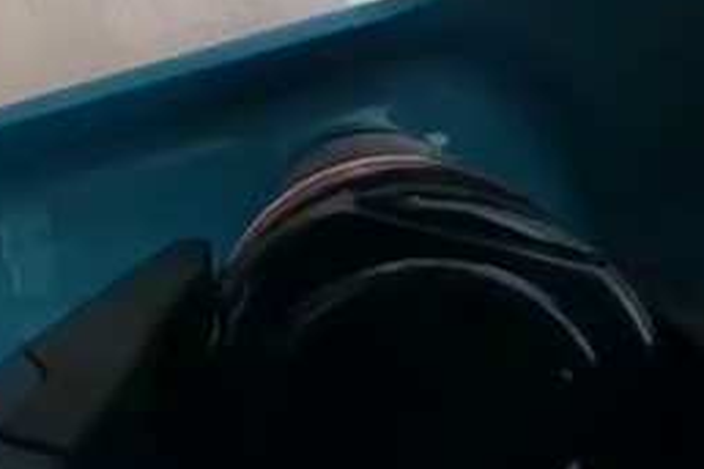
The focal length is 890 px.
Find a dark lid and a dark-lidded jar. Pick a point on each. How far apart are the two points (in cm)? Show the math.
Dark lid: pixel (423, 305), depth ~ 7.7 cm
Dark-lidded jar: pixel (423, 360), depth ~ 7.7 cm
Offset in the image plane ~ 0.5 cm
Depth offset = 7.7 - 7.7 = 0.0 cm
Straight-line distance = sqrt(offset in the image plane**2 + depth offset**2) = sqrt(0.5**2 + 0.0**2) = 0.5 cm
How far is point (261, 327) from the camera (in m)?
0.08
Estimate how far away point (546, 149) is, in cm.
17.9
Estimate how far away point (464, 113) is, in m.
0.18
